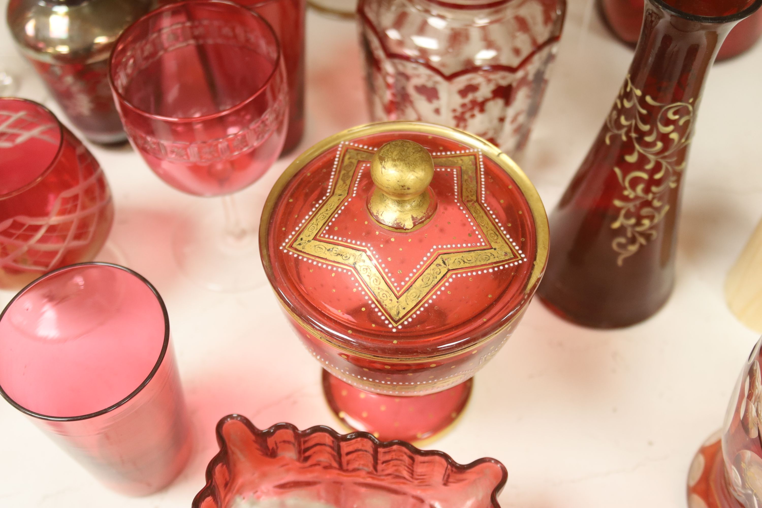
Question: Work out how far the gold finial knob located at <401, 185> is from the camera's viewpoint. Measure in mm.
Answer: Approximately 418 mm

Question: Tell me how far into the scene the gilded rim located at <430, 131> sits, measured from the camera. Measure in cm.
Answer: Approximately 47.6 cm

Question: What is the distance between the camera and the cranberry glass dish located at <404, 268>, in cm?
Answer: Approximately 43.0 cm

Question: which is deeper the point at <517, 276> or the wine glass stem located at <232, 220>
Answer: The wine glass stem located at <232, 220>

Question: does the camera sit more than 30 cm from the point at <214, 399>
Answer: Yes

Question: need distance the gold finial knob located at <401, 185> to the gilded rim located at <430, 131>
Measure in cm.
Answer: Approximately 6.6 cm

